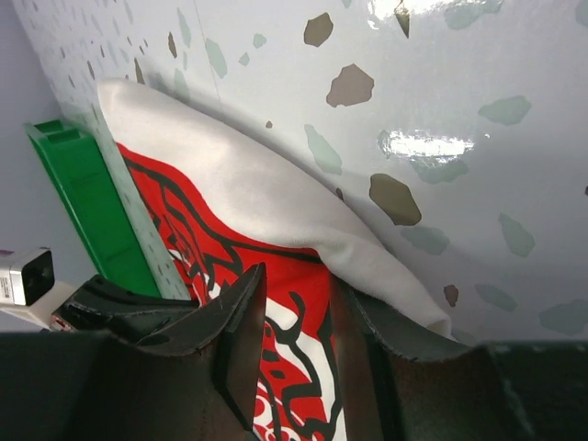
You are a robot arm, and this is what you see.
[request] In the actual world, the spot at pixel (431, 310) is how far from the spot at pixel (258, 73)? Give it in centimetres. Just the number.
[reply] 11.0
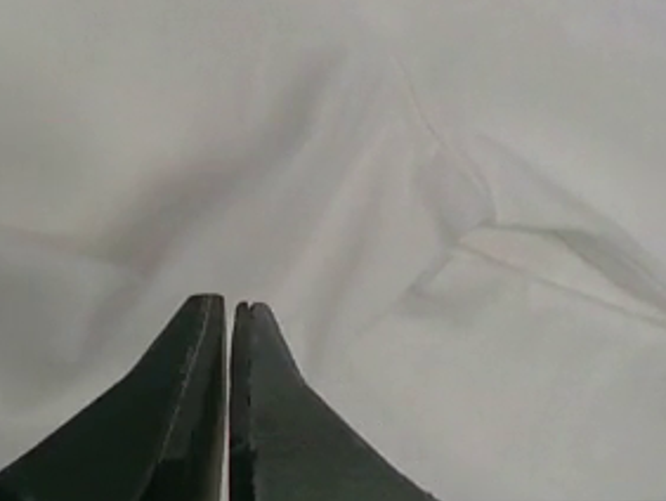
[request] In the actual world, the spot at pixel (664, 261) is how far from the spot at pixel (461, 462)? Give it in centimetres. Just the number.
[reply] 11.0
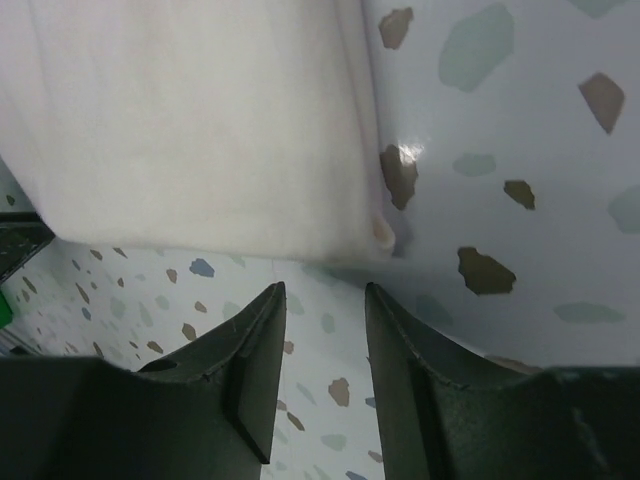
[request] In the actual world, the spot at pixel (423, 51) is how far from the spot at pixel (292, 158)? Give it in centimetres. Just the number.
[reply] 4.7
